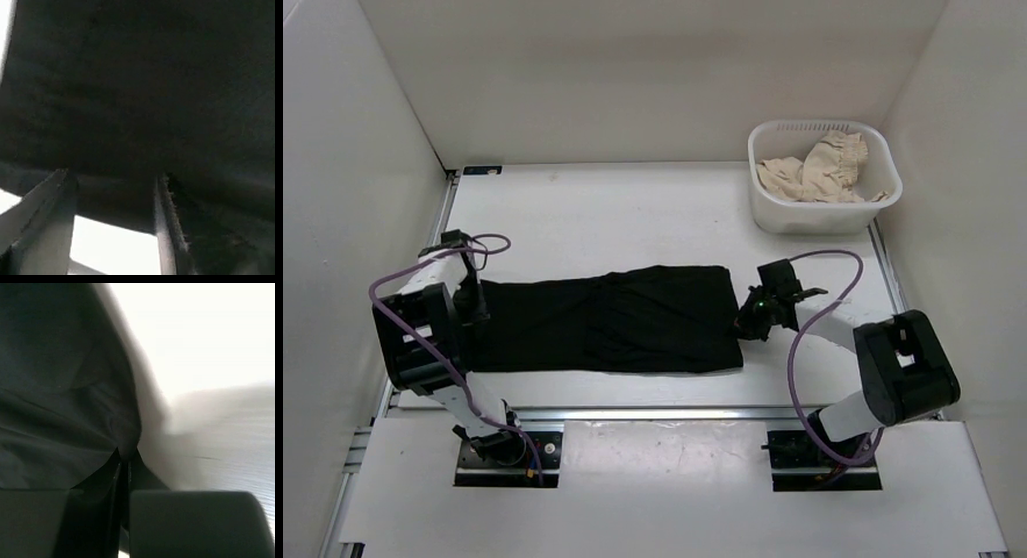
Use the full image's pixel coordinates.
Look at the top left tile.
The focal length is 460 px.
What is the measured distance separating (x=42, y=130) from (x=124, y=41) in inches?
1.84

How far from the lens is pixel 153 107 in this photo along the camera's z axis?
0.143 meters

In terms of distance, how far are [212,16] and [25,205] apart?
6.7 cm

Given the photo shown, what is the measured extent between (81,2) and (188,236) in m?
0.070

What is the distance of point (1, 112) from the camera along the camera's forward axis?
0.503 feet

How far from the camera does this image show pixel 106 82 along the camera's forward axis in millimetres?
140

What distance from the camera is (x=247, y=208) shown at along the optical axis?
0.542 ft

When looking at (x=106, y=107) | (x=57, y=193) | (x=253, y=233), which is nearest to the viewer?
(x=57, y=193)

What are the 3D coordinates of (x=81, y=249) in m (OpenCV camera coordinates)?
(-0.031, 0.062, 0.257)

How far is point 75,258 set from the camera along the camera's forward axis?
267 mm

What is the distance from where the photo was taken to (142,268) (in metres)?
0.253

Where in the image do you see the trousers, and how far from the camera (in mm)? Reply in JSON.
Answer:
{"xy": [256, 19], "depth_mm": 117}

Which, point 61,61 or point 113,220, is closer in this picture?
point 61,61

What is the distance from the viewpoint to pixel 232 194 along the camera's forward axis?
16.1 cm

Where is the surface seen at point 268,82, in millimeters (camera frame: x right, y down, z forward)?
(36, -15, 129)

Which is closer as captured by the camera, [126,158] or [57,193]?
[57,193]

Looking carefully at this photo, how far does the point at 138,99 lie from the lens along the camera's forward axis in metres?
0.142
